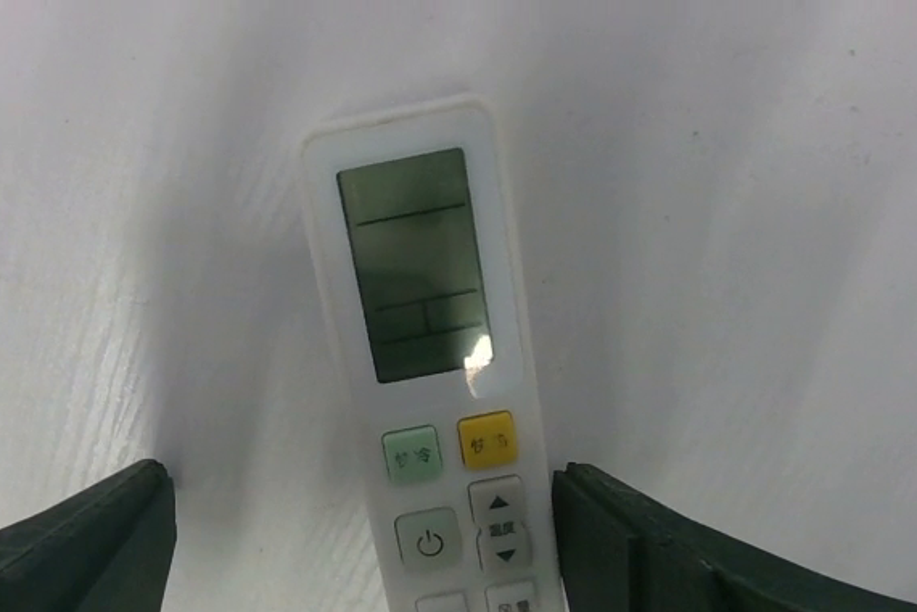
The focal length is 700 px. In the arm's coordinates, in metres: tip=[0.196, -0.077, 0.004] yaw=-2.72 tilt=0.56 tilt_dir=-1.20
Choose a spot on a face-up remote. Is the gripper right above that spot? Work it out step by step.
Face-up remote: pixel (438, 403)
Spot straight below the gripper: (362, 471)
Error right in the image ≈ 0.013 m
Error up in the image ≈ 0.022 m
Image right, in the arm's axes = (cos(yaw), sin(yaw)) = (cos(-2.72), sin(-2.72)) = (-0.912, -0.409)
Image up, in the arm's axes = (-sin(yaw), cos(yaw)) = (0.409, -0.912)
Move = error right × image right + error up × image up = 0.013 × (-0.912, -0.409) + 0.022 × (0.409, -0.912) = (-0.003, -0.025) m
New position = tip + move = (0.196, -0.077) + (-0.003, -0.025) = (0.193, -0.102) m
Length of the move = √((-0.003)² + (-0.025)²) = 0.025 m
Lined up (within 0.02 m)? 0.025 ≥ 0.02, so no
